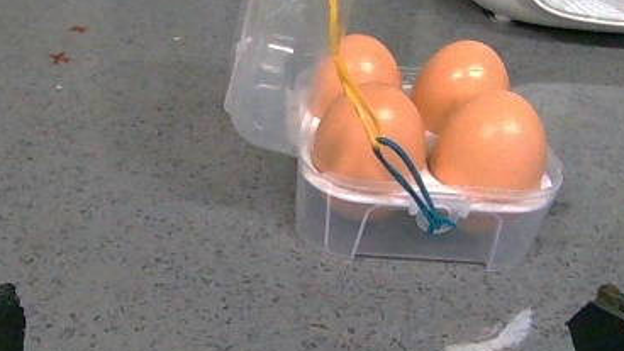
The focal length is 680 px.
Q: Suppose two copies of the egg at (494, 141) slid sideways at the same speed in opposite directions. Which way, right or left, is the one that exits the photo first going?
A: right
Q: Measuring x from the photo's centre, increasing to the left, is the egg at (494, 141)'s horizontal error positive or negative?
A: negative
